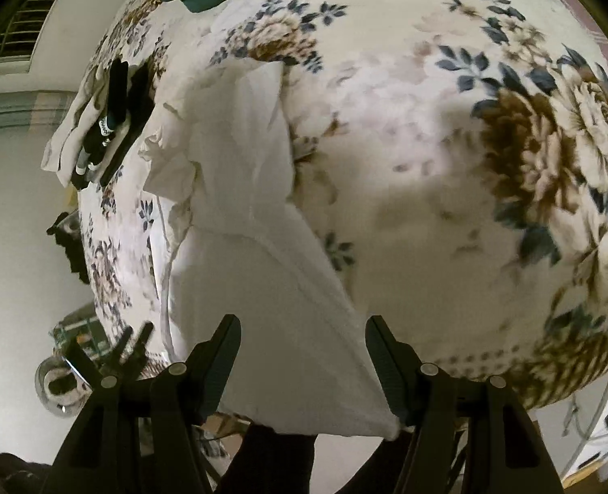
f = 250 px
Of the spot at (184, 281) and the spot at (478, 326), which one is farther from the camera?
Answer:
The spot at (184, 281) is more distant.
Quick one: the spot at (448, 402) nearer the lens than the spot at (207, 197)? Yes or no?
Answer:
Yes.
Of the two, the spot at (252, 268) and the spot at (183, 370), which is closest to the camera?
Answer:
Pretty sure it's the spot at (183, 370).
